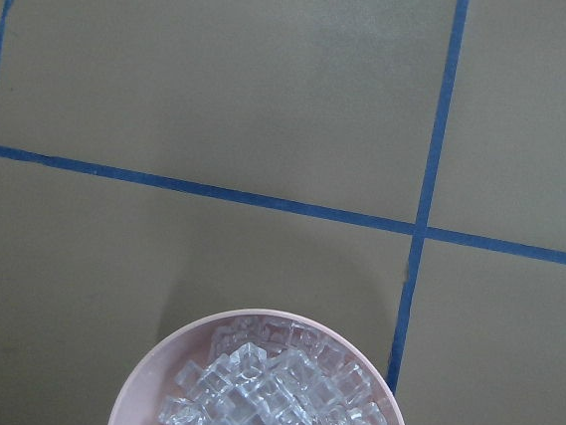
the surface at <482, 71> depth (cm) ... 38.9
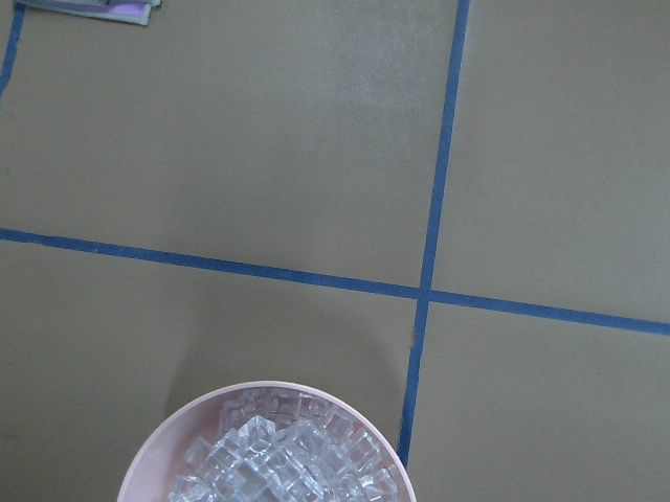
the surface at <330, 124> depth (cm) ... 43.2
